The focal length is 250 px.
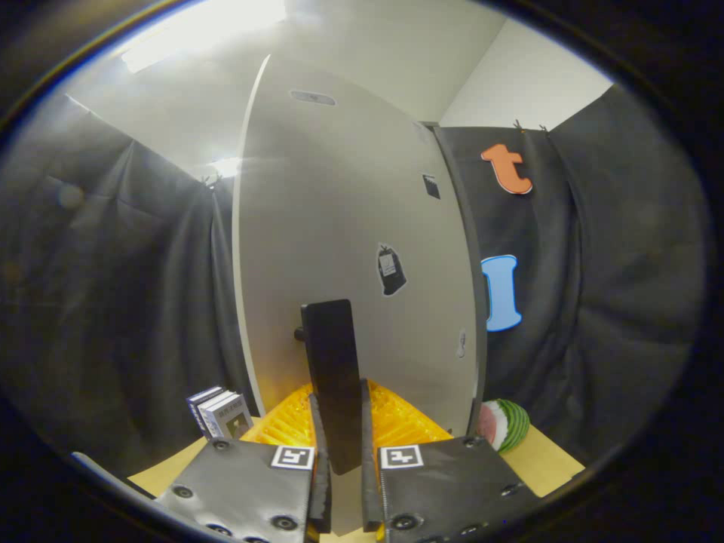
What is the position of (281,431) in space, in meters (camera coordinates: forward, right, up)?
(0.079, -0.033, -0.078)

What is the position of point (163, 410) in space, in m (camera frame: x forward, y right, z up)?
(0.508, -0.694, -0.555)

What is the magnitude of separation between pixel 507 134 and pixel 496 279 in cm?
72.0

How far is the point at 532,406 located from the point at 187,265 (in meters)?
1.578

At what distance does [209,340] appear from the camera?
84.9 cm

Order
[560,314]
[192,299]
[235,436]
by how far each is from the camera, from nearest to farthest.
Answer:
1. [235,436]
2. [560,314]
3. [192,299]

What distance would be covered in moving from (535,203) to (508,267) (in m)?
0.309

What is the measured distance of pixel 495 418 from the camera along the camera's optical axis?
47.9 centimetres

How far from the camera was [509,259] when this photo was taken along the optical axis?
0.764m

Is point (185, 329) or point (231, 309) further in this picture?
point (231, 309)

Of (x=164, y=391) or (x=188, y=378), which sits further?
(x=188, y=378)

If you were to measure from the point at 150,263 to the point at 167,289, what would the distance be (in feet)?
0.434

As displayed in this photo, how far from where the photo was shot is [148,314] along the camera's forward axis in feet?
1.973

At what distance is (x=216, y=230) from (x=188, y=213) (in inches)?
6.59

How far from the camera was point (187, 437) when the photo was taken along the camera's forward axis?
52.7 centimetres

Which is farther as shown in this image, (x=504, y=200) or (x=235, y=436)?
(x=504, y=200)

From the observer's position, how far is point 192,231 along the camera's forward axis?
85.9 cm

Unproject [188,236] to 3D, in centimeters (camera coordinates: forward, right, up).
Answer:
(83.0, -71.3, 17.6)

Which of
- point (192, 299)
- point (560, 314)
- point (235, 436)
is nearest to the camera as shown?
point (235, 436)

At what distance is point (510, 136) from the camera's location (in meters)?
0.754

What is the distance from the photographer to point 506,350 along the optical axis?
754 millimetres

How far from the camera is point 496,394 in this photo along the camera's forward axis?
0.757 meters

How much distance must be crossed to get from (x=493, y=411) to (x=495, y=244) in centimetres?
62.6
